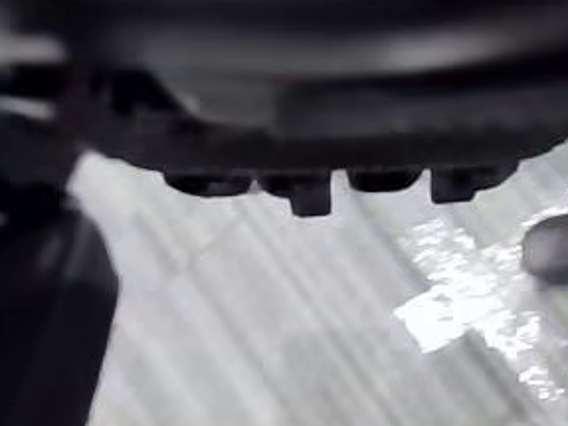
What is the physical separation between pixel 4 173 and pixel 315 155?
2.7 cm

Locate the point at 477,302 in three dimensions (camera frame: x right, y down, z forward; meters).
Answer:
(0.190, 0.089, 0.586)

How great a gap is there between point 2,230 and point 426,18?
1.36 inches

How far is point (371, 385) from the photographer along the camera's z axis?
0.59m

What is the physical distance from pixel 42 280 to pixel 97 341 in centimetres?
1.0

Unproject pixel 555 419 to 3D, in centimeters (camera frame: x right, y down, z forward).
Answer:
(25.5, 19.4, 54.8)

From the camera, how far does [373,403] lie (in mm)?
589

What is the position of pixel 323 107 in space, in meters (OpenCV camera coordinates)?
(0.003, -0.008, 0.049)

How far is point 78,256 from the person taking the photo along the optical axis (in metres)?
0.05

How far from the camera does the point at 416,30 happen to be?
1.74 inches

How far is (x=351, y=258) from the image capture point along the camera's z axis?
2.061 ft

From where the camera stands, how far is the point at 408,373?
0.59 metres

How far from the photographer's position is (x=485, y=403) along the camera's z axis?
0.56 metres

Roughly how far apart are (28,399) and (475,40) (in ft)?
0.15

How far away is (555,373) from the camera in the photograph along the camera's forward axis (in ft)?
1.82

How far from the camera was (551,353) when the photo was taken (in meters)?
0.56
